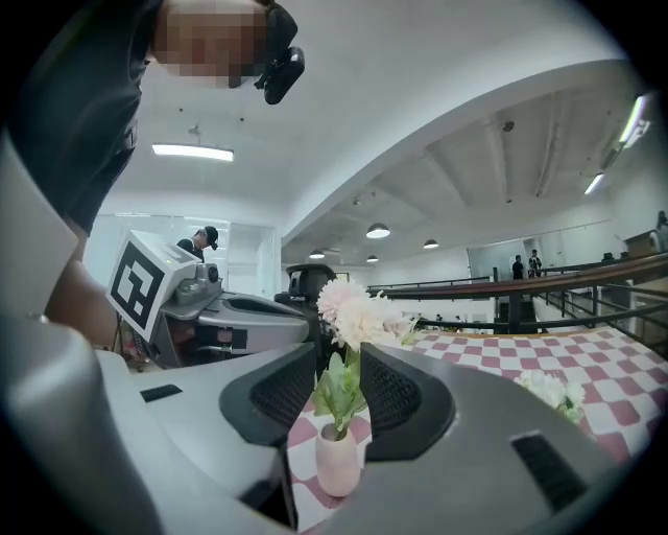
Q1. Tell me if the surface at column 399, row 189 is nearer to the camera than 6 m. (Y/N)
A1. Y

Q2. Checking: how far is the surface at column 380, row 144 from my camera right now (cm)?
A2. 124.8 cm

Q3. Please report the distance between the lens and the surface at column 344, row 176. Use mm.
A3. 1671 mm

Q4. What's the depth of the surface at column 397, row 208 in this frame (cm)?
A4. 437.9 cm

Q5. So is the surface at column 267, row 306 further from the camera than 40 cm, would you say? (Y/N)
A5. N

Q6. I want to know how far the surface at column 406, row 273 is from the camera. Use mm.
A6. 6103 mm

